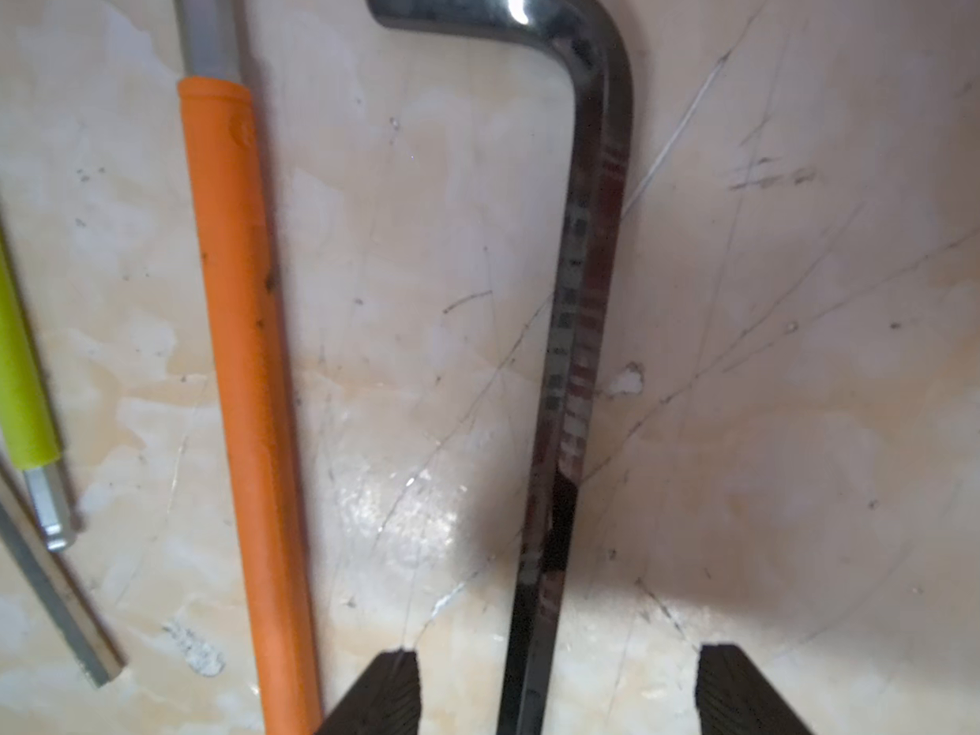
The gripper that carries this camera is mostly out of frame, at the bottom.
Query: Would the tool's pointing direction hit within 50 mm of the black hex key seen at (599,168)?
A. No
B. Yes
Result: A. No
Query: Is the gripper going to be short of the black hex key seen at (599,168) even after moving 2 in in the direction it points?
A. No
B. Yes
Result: A. No
